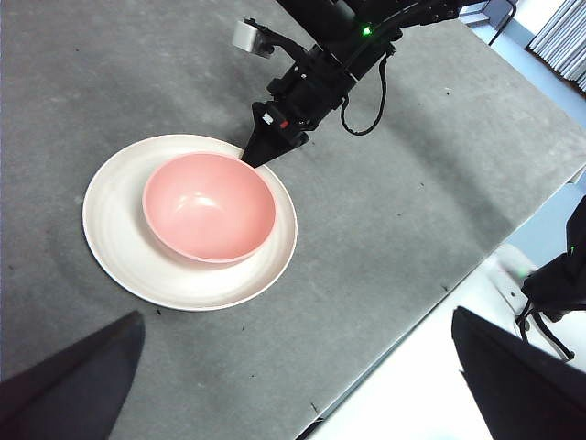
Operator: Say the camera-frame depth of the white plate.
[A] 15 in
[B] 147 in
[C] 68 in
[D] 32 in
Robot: [A]
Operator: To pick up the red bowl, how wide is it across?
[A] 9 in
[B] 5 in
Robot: [B]
